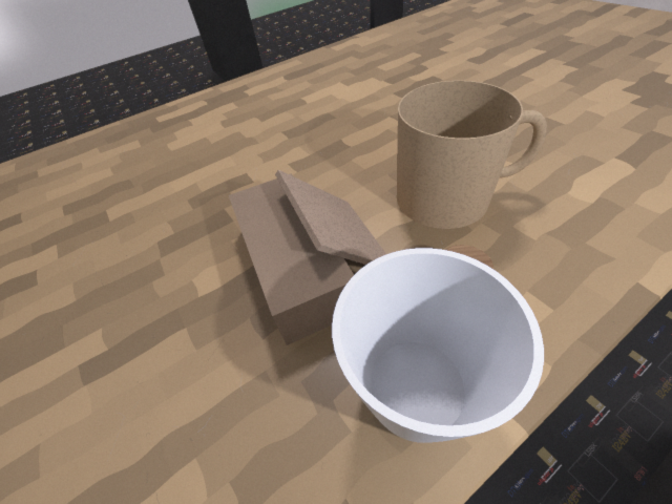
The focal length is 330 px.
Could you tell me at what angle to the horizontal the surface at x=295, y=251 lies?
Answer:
0 deg
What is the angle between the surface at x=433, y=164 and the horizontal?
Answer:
89 deg
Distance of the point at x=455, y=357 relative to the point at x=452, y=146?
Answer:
148 millimeters
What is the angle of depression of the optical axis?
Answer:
49 deg
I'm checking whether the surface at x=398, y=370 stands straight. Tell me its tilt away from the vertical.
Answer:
90 deg
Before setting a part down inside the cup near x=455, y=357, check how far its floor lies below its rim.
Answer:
83 millimeters
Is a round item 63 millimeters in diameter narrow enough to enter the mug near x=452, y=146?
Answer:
Yes
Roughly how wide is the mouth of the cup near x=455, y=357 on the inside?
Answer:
86 millimeters
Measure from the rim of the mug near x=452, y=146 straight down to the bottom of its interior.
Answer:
89 millimeters
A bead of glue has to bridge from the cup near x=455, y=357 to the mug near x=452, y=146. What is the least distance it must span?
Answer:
98 millimeters
